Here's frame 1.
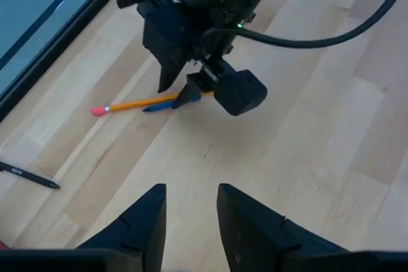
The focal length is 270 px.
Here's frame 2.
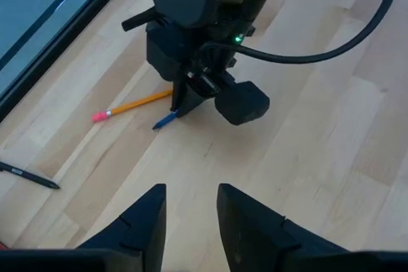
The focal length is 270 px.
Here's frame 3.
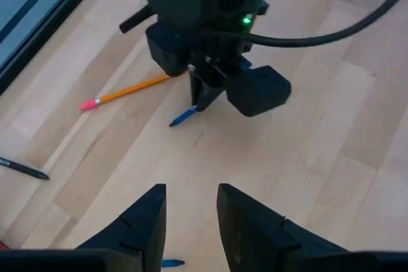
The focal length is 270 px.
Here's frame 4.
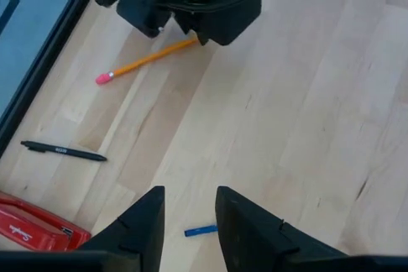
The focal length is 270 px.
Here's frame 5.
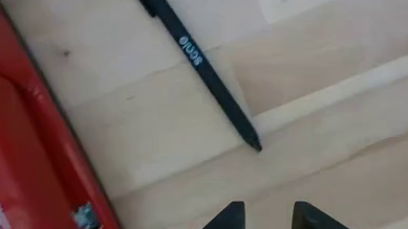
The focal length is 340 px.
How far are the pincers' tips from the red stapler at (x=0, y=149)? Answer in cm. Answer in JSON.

{"result_cm": 13.7}

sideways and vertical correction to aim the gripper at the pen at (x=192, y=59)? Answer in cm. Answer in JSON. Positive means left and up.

{"left_cm": 3.8, "up_cm": 4.3}

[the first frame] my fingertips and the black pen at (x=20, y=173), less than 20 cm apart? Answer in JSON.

{"result": false}

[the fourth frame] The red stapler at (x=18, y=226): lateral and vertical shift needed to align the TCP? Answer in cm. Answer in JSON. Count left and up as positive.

{"left_cm": 19.5, "up_cm": -14.3}

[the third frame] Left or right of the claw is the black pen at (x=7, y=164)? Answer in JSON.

{"result": "left"}

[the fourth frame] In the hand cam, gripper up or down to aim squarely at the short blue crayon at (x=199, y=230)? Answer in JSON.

{"result": "down"}

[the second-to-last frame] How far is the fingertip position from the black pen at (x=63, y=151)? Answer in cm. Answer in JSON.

{"result_cm": 33.9}

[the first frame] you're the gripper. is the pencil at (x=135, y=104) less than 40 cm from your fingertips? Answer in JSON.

{"result": true}

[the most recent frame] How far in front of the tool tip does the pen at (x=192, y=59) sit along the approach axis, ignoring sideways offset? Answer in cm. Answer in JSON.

{"result_cm": 11.5}

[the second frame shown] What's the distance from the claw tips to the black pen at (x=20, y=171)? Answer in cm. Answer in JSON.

{"result_cm": 36.8}

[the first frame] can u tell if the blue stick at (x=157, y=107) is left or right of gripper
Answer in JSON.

{"result": "left"}

